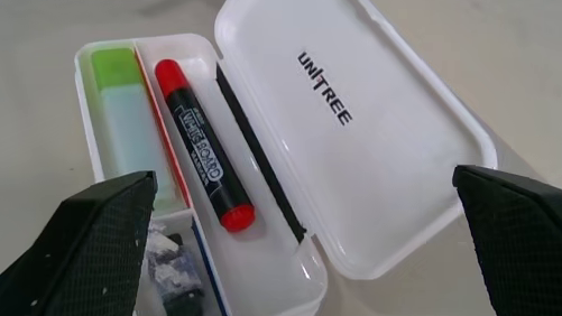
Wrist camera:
| the green-capped highlighter at column 132, row 131 depth (from camera) | 239 mm |
| true width of the red marker at column 231, row 204 | 16 mm |
